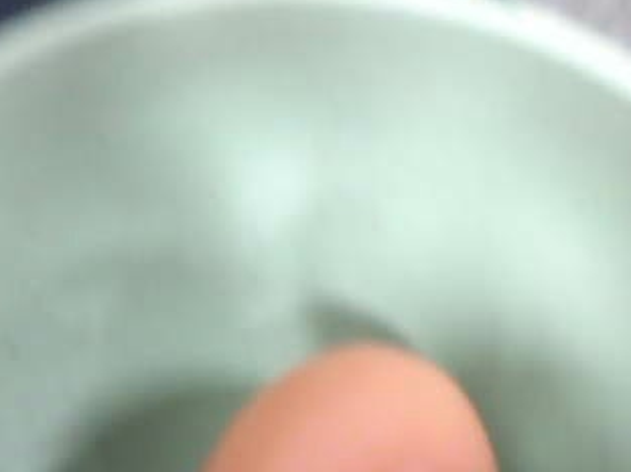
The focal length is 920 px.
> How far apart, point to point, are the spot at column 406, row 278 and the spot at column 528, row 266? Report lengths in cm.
2.0
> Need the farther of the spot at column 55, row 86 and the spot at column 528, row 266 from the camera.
spot at column 528, row 266
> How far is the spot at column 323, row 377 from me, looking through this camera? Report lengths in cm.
11.8
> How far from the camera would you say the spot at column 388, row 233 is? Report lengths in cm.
14.6
